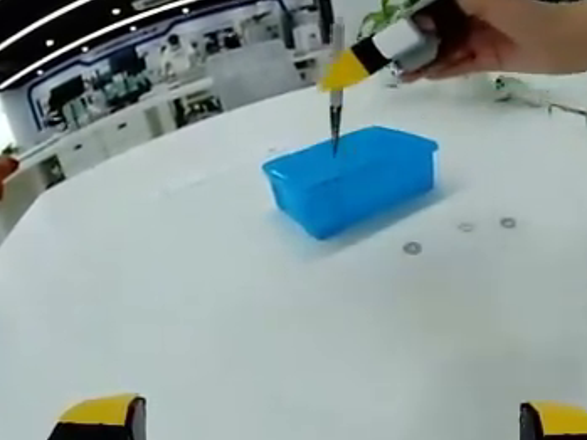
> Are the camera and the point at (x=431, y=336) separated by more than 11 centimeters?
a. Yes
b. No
a
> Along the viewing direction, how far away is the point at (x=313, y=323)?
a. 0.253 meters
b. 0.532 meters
a
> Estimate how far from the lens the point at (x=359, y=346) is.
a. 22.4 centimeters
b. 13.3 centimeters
a
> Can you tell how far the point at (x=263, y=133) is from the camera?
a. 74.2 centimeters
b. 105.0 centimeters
a
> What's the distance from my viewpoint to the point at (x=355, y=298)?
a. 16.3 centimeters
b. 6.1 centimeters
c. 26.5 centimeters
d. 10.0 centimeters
c
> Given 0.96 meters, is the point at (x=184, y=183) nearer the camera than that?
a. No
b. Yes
b
